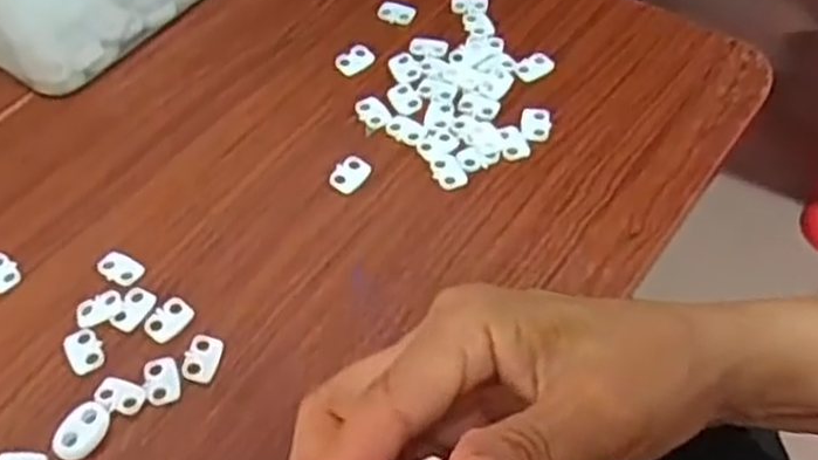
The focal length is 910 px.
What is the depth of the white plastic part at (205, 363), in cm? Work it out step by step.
Edge pixels: (210, 335), (193, 384)
Real span ≈ 2.0 cm
Span in pixels = √((210 - 193)² + (384 - 335)²) = 52 px
Distance = focal length · real span / span in pixels = 910 · 2.0 / 52 = 35.0 cm
